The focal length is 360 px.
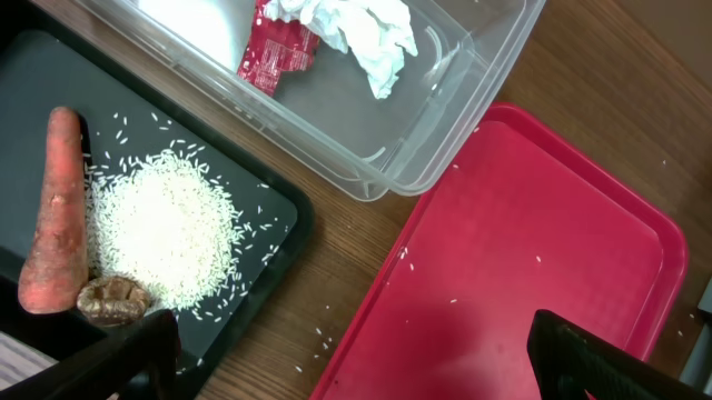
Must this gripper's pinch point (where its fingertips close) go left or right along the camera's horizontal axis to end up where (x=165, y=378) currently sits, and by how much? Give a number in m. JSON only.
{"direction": "left", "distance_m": 0.047}

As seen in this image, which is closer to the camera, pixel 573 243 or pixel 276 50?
pixel 276 50

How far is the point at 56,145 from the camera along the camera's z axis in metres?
0.253

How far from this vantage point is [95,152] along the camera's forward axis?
275 mm

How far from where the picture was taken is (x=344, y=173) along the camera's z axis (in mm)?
312

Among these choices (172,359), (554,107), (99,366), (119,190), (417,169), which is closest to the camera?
(99,366)

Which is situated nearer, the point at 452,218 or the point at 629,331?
the point at 452,218

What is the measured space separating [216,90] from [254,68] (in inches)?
1.49

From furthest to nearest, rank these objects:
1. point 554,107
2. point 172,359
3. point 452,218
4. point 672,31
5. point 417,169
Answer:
point 672,31 → point 554,107 → point 452,218 → point 417,169 → point 172,359

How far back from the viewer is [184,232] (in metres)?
0.288

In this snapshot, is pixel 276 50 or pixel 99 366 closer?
pixel 99 366

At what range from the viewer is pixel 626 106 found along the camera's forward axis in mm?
386

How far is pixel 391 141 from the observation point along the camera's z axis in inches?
12.66

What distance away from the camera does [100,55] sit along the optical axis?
272mm

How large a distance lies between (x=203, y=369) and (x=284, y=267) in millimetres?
104

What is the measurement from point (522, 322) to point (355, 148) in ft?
0.776

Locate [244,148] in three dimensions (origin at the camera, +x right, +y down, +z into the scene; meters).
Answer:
(-0.094, -0.044, 0.299)

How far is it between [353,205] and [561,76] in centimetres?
25.5

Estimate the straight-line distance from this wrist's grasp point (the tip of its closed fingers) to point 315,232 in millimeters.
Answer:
221

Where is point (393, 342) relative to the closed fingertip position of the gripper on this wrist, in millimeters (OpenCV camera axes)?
(33, 94, 230)

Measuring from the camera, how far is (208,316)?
11.54 inches

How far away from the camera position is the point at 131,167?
0.280 m

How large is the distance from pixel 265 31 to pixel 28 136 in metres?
0.193

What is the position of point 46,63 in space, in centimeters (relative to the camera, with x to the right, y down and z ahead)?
(-23.4, -10.3, 26.9)

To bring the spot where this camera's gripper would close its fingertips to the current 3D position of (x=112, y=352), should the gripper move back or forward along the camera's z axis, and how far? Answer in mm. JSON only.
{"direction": "back", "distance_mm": 25}

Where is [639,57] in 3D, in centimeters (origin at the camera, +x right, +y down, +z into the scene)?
(30.8, -15.7, 39.0)

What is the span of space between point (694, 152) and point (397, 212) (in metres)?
0.361
